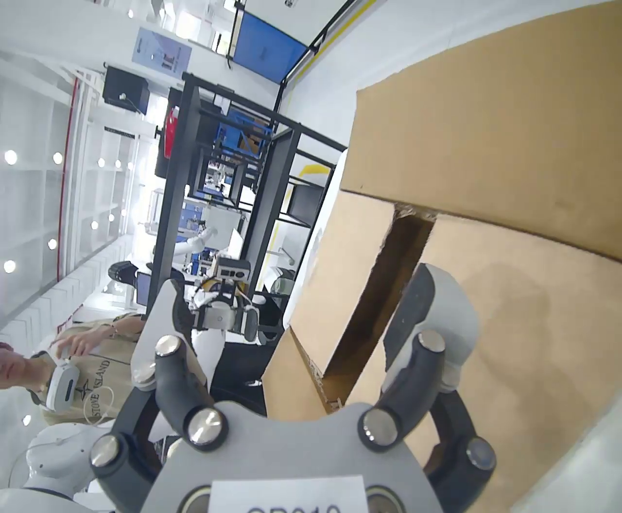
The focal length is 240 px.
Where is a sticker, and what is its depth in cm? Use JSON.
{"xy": [322, 494], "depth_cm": 4.8}
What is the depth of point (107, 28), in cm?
247.4
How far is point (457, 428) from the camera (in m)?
0.071
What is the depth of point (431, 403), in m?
0.065
